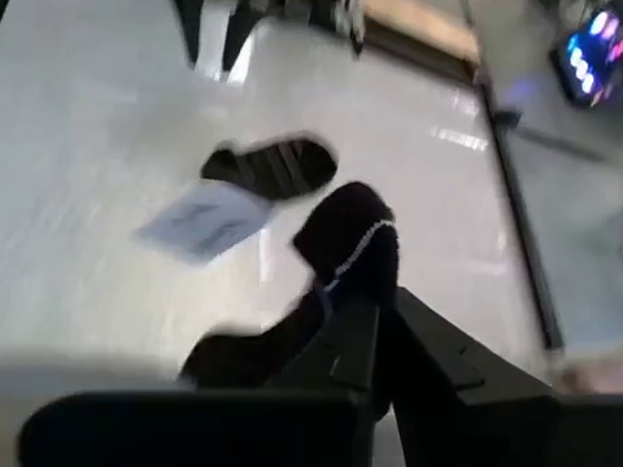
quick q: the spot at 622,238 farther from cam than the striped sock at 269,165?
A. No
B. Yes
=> B. Yes
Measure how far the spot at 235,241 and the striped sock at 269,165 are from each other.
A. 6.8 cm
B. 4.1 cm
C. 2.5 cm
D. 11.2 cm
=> D. 11.2 cm
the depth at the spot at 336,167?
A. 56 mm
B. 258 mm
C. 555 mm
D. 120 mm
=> C. 555 mm
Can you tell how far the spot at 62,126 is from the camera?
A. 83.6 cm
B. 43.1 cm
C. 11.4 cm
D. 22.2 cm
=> B. 43.1 cm
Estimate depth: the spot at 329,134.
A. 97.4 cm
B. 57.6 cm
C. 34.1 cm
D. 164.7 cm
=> B. 57.6 cm
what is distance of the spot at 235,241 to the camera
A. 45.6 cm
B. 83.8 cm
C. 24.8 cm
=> A. 45.6 cm
